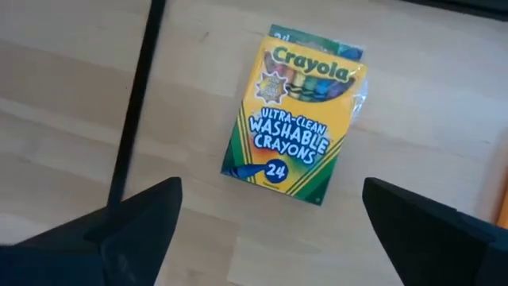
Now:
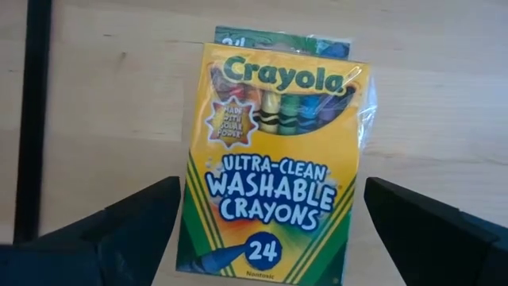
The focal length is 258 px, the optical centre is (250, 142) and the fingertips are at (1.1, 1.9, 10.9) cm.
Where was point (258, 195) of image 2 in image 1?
[279, 135]
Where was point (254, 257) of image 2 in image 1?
[269, 174]
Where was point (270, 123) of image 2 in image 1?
[295, 92]
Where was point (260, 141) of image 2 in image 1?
[287, 102]
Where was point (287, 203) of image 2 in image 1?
[296, 144]
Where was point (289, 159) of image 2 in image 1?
[303, 116]
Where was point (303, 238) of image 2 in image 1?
[302, 168]
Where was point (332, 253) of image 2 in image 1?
[319, 181]
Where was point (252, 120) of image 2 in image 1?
[285, 88]
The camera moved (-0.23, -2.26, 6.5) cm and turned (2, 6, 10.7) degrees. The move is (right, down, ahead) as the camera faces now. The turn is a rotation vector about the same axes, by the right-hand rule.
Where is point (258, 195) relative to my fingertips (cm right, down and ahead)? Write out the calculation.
Same point in image 1: (279, 135)
Lens distortion: small
With the camera's turn undone = (279, 135) rotated by (-2, -6, -10.7) degrees = (251, 141)
Shift in y = 141 - 195 = -54 px
Pixels from centre = 141 - 142 = -1 px
Depth = (focal length * move down - pixels from centre * move ahead) / shift = (258 * (-2.26) - (-1) * 6.5) / (-54) = (-583.08 - (-6.5)) / (-54) = -576.58 / (-54) = 10.7 cm
Right of the camera = (x - centre x) * depth / focal length = (258 - 250) * 10.7 / 258 = 0.3 cm
Down from the camera = (y - centre y) * depth / focal length = (195 - 142) * 10.7 / 258 = 2.2 cm
From the fingertips = (right, down, depth) - fingertips = (0.3, 2.2, 10.7) - (1.1, 1.9, 10.9) = (-0.8, 0.3, -0.2) cm
Between the fingers? yes
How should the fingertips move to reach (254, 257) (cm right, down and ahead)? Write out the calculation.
Same point in image 1: (269, 174)
Lens distortion: small
With the camera's turn undone = (269, 174) rotated by (-2, -6, -10.7) degrees = (249, 181)
Shift in y = 181 - 257 = -76 px
Pixels from centre = 181 - 142 = 39 px
Depth = (focal length * move down - pixels from centre * move ahead) / shift = (258 * (-2.26) - 39 * 6.5) / (-76) = (-583.08 - 253.5) / (-76) = -836.58 / (-76) = 11.0 cm
Right of the camera = (x - centre x) * depth / focal length = (254 - 250) * 11.0 / 258 = 0.2 cm
Down from the camera = (y - centre y) * depth / focal length = (257 - 142) * 11.0 / 258 = 4.9 cm
From the fingertips = (right, down, depth) - fingertips = (0.2, 4.9, 11.0) - (1.1, 1.9, 10.9) = (-0.9, 3.0, 0.1) cm
Between the fingers? no
